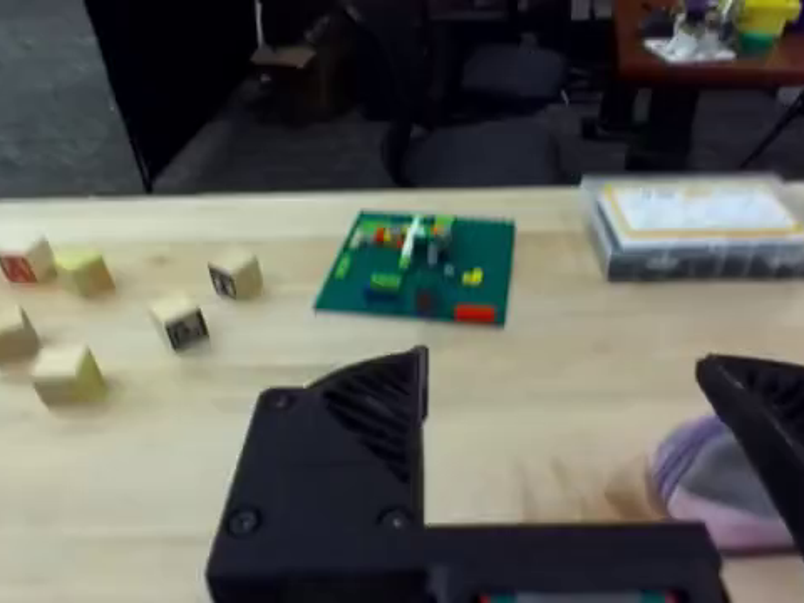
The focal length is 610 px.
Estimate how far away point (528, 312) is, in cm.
51.5
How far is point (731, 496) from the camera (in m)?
0.328
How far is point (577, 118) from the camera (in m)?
2.695
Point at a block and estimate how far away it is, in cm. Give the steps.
Pixel: (69, 372)
Edges: (63, 346), (73, 405)
Apparent size = sqrt((73 - 63)^2 + (405 - 346)^2) = 60 px
Actual size ≈ 4.4 cm
Depth = focal length * actual size / apparent size = 610 * 4.4 / 60 = 44.7 cm
